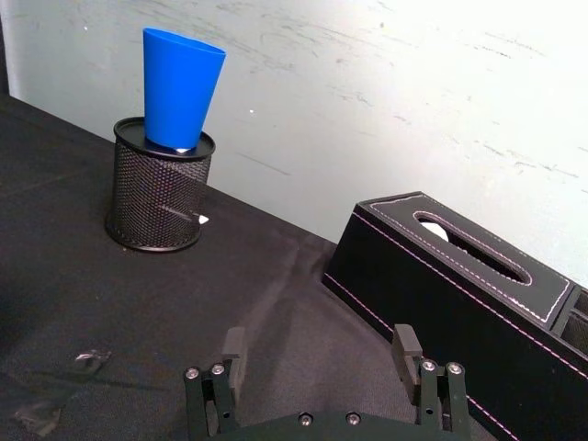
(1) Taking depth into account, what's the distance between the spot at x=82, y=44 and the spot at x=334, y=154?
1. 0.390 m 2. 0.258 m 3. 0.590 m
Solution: 3.
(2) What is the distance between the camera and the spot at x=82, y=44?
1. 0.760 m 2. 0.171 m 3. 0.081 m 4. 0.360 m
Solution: 1.
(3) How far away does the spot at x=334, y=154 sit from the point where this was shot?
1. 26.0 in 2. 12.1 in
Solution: 1.
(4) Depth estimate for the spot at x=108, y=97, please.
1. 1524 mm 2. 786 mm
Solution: 2.
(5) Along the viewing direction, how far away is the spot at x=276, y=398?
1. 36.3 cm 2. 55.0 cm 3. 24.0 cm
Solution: 3.
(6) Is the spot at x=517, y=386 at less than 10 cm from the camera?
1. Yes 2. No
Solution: 2.
